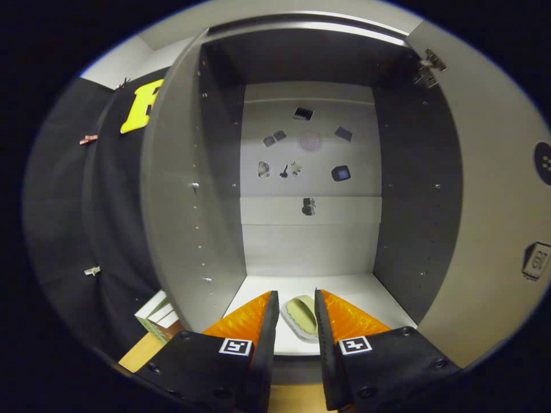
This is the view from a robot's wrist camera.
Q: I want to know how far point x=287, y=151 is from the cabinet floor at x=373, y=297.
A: Roughly 43.9 centimetres.
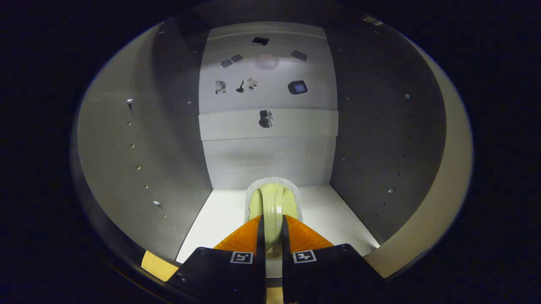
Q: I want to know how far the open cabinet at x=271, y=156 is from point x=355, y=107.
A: Roughly 24.1 centimetres.
